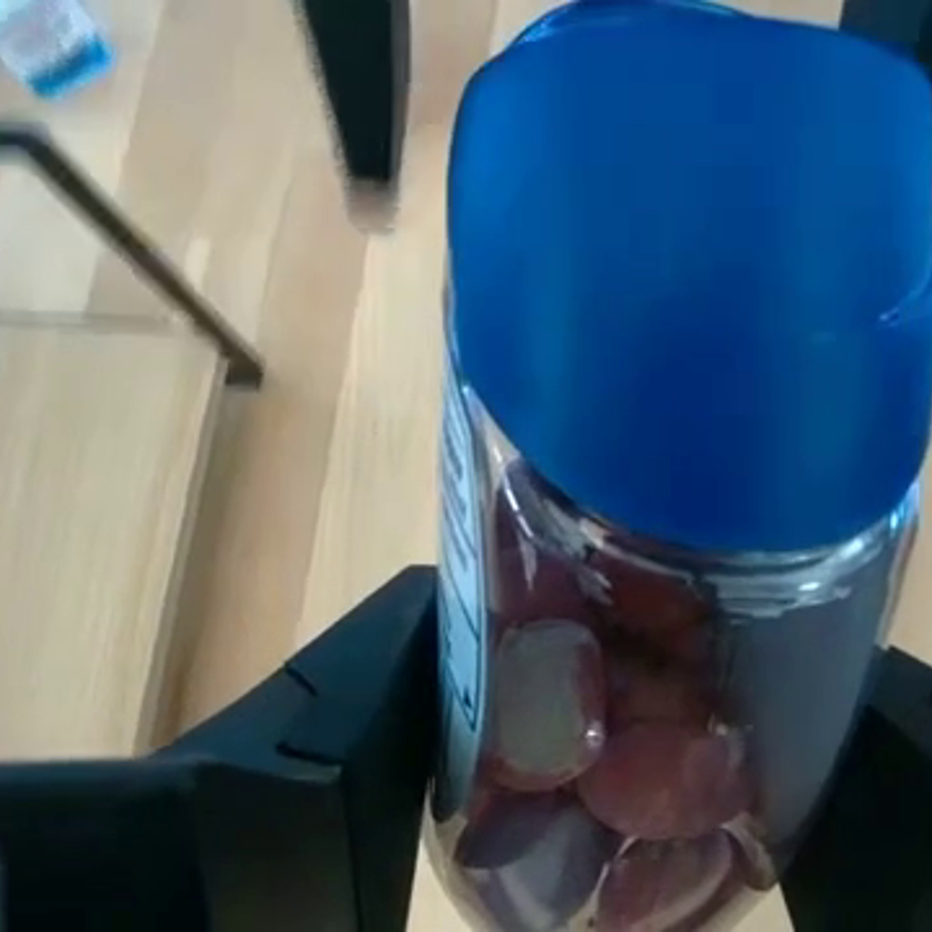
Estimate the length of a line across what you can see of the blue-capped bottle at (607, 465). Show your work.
Physical size ≈ 3.8 cm
Endpoints: (441, 460), (917, 477)
Size in the image = sqrt((917 - 441)^2 + (477 - 460)^2) = 476 px
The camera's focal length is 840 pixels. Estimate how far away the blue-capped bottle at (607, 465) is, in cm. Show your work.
Distance from the camera = focal length * physical size / size in the image = 840 * 3.8 / 476 = 6.7 cm
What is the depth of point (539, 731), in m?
0.072
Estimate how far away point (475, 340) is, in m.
0.066
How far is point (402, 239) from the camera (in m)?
0.426
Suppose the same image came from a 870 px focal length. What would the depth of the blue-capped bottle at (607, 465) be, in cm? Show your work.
Distance from the camera = focal length * physical size / size in the image = 870 * 3.8 / 476 = 6.9 cm
